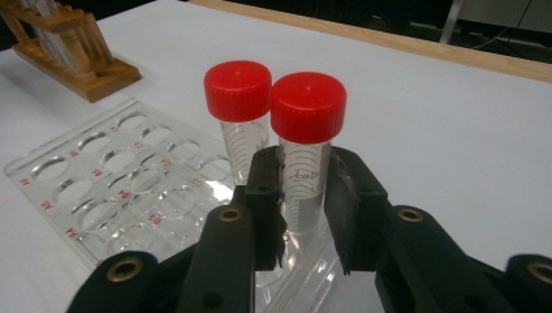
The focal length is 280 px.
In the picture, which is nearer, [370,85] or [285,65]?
[370,85]

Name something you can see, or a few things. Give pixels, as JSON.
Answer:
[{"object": "clear plastic rack", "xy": [117, 189]}]

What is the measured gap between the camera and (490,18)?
52.38 inches

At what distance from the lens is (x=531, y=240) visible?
6.84 inches

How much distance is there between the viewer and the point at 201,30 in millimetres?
464

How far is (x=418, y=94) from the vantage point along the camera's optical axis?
0.294 metres

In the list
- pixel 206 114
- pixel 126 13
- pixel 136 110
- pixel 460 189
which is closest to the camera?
pixel 136 110

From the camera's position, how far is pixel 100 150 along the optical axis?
15.1cm

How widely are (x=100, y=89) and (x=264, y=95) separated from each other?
0.315 metres

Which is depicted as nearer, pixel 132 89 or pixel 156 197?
pixel 156 197

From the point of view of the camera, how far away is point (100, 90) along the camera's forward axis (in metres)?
0.322

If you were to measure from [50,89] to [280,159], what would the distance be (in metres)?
0.400

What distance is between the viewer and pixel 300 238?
3.74 inches

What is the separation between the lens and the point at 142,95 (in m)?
0.327

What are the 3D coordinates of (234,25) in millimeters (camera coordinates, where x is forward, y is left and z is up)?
(471, 68, 218)

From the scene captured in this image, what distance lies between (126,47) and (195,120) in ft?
0.808

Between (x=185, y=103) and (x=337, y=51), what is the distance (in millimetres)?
210

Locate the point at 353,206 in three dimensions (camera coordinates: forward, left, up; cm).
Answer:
(7.3, -2.0, -1.3)
